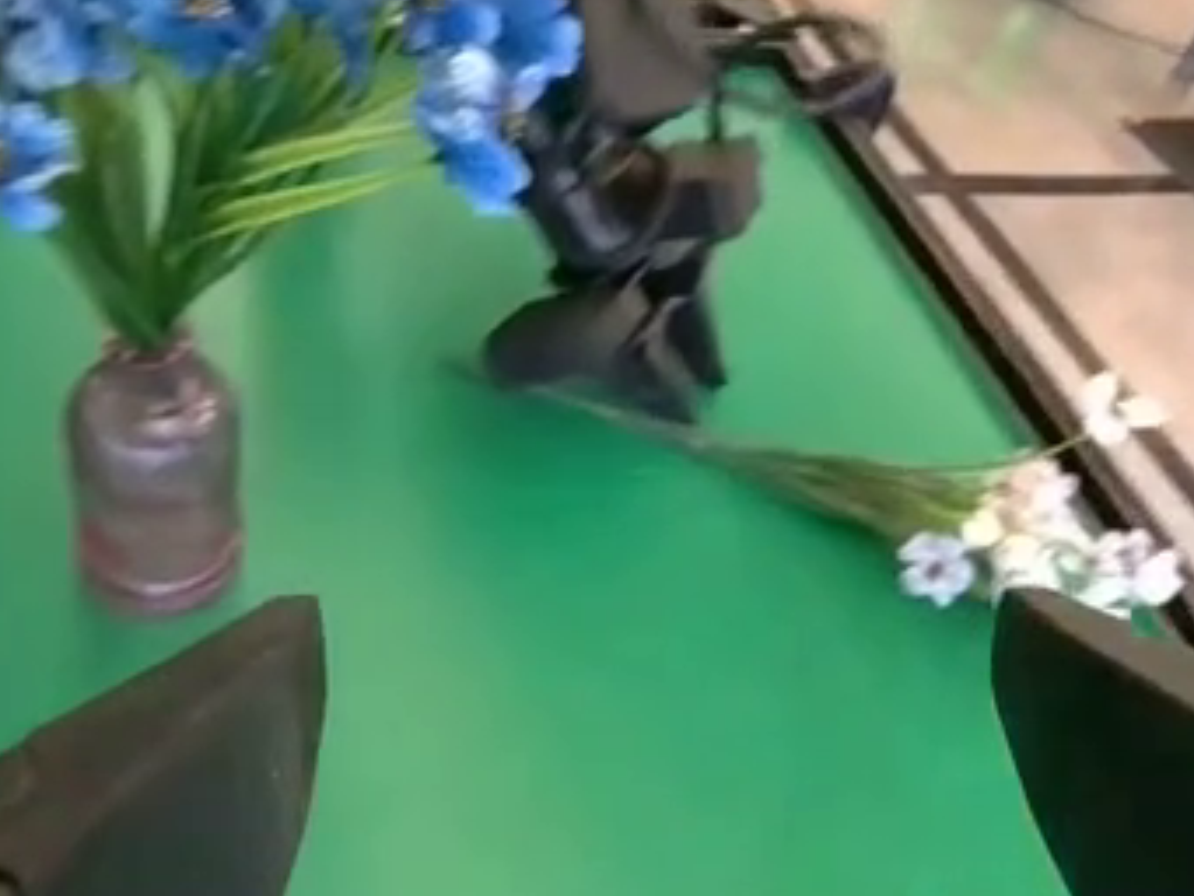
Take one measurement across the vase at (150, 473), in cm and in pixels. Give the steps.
Real size ≈ 5.9 cm
Edges: (67, 481), (238, 465)
Size in the image = √((238 − 67)² + (481 − 465)²) = 172 px
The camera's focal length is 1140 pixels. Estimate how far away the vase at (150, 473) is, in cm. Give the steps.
Distance from the camera = focal length × real size / size in the image = 1140 × 5.9 / 172 = 39.1 cm
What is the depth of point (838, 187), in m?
0.774
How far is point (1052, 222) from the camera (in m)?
2.634
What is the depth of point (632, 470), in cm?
56.1
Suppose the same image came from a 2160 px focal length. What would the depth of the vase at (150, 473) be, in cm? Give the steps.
Distance from the camera = focal length × real size / size in the image = 2160 × 5.9 / 172 = 74.1 cm
